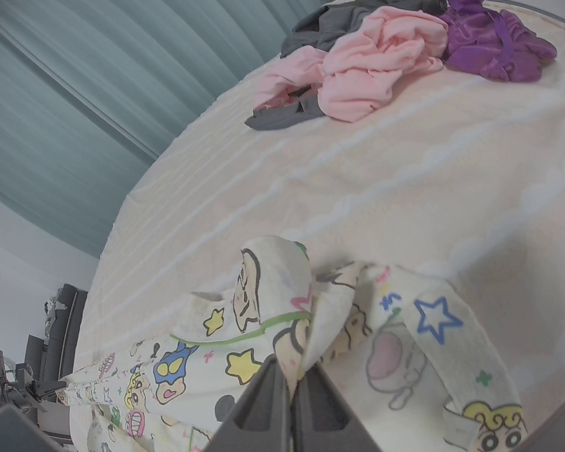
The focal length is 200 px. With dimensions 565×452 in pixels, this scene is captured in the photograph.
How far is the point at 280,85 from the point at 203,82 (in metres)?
1.223

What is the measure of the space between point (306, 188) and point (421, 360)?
165 mm

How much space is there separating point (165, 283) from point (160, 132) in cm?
144.3

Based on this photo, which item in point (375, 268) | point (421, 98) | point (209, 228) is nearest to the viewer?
point (375, 268)

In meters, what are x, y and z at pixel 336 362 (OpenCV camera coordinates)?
(0.033, 0.081, 0.103)

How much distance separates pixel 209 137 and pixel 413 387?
2.160 ft

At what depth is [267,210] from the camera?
8.41 inches

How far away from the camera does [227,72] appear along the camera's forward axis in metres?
1.124

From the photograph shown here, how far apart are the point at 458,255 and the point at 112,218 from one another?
7.496ft

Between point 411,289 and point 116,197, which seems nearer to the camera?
point 411,289

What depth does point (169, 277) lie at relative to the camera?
26.4 cm

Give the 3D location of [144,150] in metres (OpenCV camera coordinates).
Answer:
(-1.025, -0.582, 1.318)

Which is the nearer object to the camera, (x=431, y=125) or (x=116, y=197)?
(x=431, y=125)

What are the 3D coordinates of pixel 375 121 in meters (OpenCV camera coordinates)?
(0.099, -0.114, 0.196)

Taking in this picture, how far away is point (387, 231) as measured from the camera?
0.424 ft

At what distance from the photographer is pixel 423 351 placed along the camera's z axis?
8.1cm

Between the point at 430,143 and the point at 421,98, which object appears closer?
the point at 430,143

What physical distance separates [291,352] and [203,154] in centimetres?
51.4

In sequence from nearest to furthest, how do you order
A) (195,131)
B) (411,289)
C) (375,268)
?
(411,289) → (375,268) → (195,131)

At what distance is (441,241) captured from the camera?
105mm

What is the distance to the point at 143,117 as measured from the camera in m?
1.162

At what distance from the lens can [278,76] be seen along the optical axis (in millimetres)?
268

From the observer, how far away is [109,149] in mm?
1210
